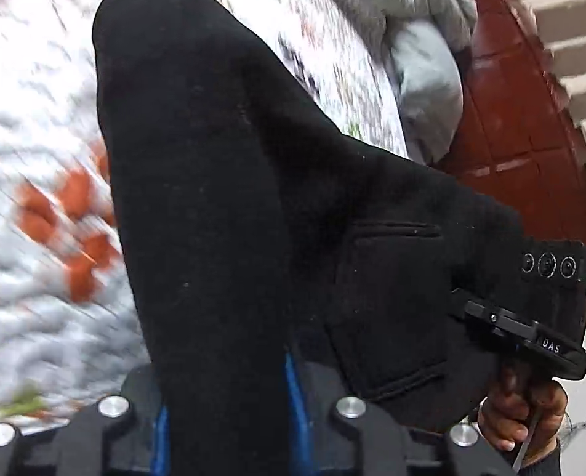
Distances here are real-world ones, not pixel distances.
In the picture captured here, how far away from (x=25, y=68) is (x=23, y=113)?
2.8 cm

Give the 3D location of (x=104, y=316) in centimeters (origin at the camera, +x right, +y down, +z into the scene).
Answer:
(-8.7, 3.7, 15.9)

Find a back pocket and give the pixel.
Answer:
[389,308]

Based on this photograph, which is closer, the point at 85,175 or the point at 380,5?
the point at 85,175

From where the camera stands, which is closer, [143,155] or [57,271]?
[143,155]

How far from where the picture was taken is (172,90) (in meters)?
0.08

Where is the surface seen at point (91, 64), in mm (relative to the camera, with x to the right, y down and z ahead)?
(-110, -100, 176)

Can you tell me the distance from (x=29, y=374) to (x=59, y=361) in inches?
0.64

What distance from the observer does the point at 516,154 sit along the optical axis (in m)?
1.03

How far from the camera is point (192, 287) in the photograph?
80 mm

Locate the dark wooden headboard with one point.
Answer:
(530,136)

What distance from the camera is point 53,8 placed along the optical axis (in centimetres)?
15.5

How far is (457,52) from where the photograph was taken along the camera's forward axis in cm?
107.7

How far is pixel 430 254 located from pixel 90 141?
0.20 meters

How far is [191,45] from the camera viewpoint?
8.8 cm

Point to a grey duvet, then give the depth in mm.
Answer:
(413,44), 784 mm

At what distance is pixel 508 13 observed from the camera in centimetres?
103.5

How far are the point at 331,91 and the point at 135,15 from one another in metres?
0.43

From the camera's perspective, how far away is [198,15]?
92mm

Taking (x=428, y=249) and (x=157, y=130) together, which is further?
(x=428, y=249)
